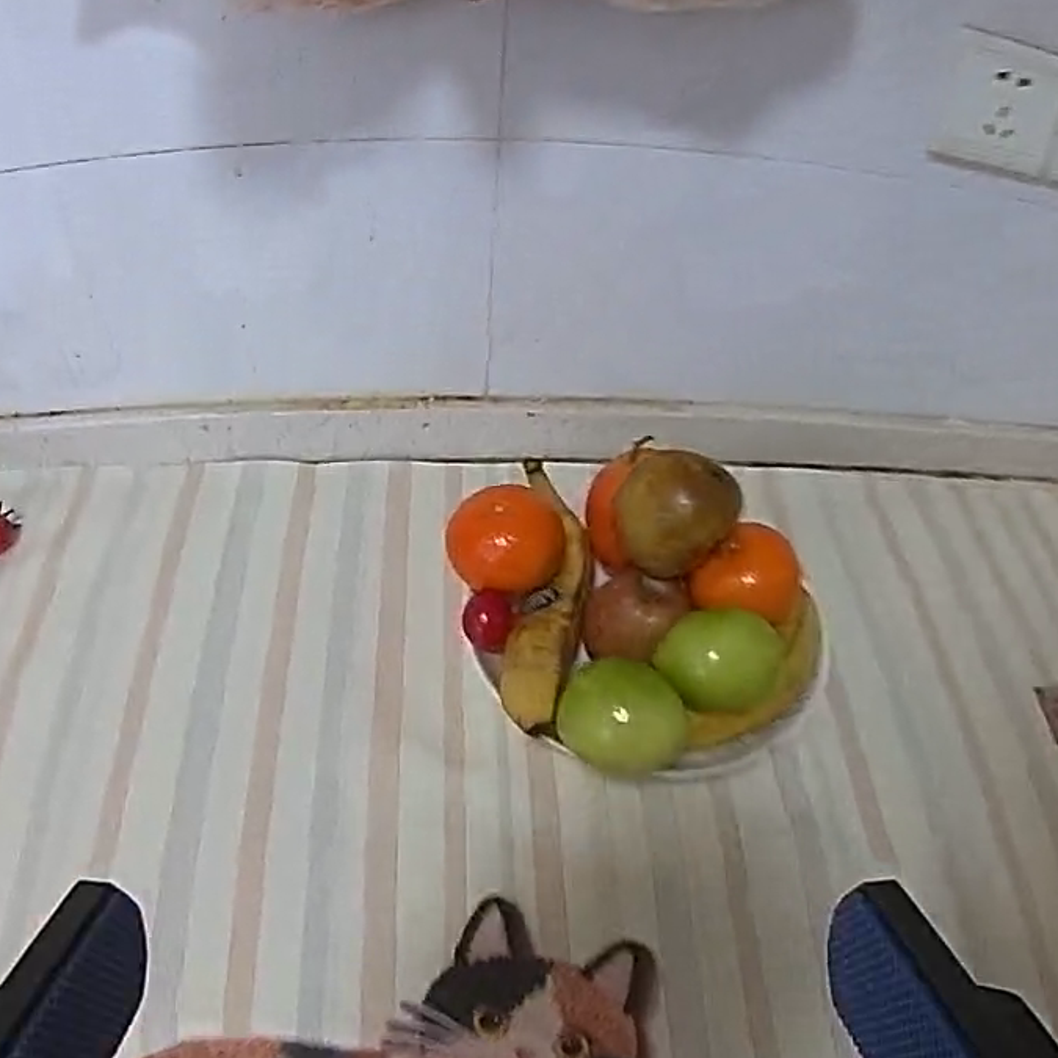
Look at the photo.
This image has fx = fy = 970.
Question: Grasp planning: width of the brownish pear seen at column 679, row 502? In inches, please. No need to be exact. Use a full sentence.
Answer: A gripper closing on the brownish pear seen at column 679, row 502 needs an opening of about 2 in.

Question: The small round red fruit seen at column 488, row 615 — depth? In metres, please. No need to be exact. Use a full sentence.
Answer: The camera sees the small round red fruit seen at column 488, row 615 at a depth of 0.51 m.

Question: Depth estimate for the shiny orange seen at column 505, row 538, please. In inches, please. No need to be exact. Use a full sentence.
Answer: From the lens, the shiny orange seen at column 505, row 538 is about 20 in away.

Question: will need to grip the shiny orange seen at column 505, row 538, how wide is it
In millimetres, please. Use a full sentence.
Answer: The shiny orange seen at column 505, row 538 has a width of 63 mm.

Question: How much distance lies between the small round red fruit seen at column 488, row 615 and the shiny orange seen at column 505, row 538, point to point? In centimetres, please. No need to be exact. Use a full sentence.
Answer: From the small round red fruit seen at column 488, row 615 to the shiny orange seen at column 505, row 538 it is 4 cm.

